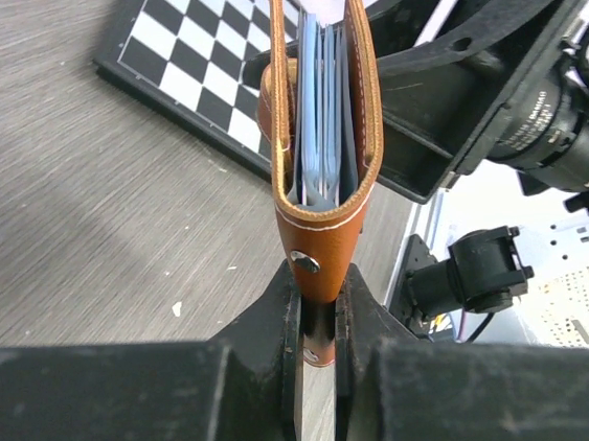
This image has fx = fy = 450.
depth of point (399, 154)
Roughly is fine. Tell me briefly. Roughly 19 cm from the viewpoint.
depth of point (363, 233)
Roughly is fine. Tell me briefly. Roughly 56 cm from the viewpoint.
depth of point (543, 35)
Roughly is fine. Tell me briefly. Roughly 16 cm from the viewpoint.
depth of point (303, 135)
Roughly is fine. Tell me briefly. Roughly 9 cm from the viewpoint.
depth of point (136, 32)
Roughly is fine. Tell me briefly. Roughly 38 cm from the viewpoint.
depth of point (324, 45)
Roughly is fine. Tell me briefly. Roughly 11 cm from the viewpoint.
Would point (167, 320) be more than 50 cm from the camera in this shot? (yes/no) no
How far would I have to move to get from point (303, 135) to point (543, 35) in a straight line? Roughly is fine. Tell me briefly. Straight line: 13 cm.
